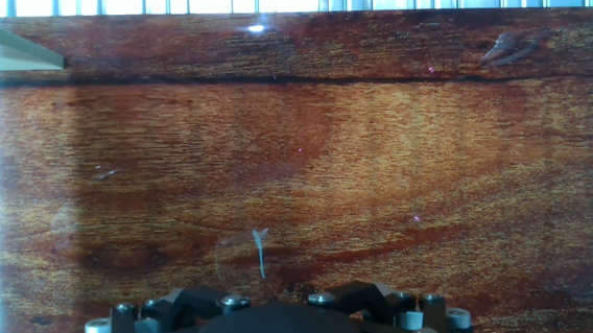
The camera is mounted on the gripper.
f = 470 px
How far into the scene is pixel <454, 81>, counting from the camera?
16.6 inches
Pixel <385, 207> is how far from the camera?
16.6 inches
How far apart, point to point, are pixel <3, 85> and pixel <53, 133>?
2.4 inches
